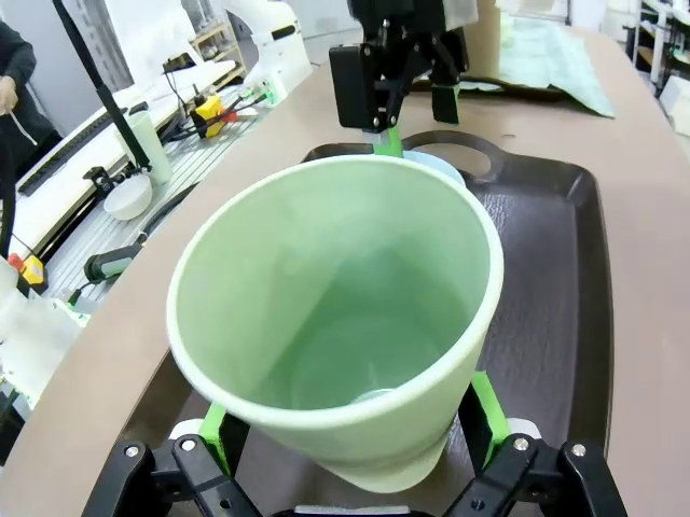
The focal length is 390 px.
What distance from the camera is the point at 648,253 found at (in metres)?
0.263

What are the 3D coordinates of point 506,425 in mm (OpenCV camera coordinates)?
(44, 44, 98)

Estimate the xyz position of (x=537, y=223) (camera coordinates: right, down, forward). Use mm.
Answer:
(159, -38, 304)

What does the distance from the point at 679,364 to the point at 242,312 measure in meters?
0.280

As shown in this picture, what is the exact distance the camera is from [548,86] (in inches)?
17.00

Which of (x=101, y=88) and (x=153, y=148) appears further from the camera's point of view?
(x=153, y=148)

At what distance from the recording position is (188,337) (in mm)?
87

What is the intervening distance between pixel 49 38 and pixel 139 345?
110.31 inches

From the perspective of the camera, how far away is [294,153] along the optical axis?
1.512 ft

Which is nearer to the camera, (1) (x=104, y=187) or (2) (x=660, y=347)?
(2) (x=660, y=347)

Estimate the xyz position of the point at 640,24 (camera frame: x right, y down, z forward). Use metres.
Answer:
(2.295, -1.930, 2.008)

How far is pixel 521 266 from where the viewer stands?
279mm

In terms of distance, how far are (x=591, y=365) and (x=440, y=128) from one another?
1.074 feet

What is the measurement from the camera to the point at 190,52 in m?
1.073

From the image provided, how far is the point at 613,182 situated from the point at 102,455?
0.522m

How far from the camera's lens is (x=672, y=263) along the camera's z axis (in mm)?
250

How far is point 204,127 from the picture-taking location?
852 mm

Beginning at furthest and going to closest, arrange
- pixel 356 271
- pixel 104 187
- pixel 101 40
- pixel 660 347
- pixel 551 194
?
pixel 101 40, pixel 104 187, pixel 551 194, pixel 660 347, pixel 356 271

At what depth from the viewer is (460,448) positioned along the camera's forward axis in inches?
7.90

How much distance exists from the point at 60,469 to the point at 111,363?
0.361 ft

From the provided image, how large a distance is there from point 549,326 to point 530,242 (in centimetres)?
8.0

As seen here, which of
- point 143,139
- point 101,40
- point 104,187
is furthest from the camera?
point 101,40

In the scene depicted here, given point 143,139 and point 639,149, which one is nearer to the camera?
point 639,149
